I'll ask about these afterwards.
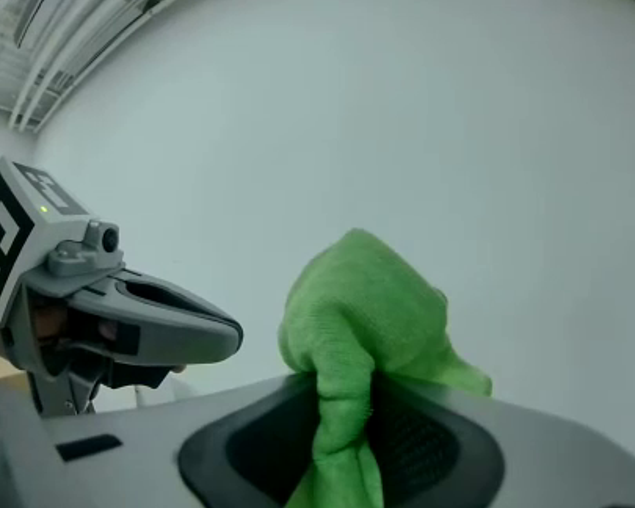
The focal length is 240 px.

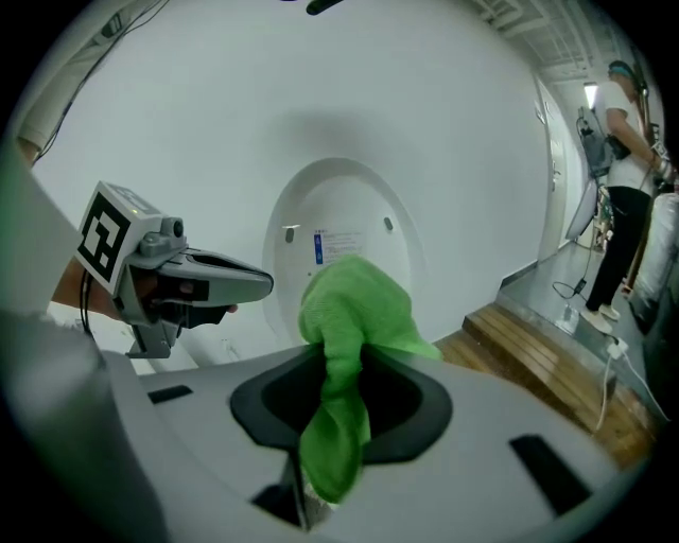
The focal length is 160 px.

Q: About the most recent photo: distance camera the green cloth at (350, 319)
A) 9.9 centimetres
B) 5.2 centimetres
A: A
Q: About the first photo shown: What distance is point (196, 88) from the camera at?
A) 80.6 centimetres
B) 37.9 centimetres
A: A
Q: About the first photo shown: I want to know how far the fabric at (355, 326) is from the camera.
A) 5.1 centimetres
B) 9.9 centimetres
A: B
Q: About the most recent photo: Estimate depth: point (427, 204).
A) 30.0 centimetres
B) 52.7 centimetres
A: B
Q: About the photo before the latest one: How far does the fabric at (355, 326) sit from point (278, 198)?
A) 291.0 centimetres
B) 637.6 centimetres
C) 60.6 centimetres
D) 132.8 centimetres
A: C
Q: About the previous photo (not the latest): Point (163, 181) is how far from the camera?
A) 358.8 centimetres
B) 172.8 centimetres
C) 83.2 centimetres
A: C
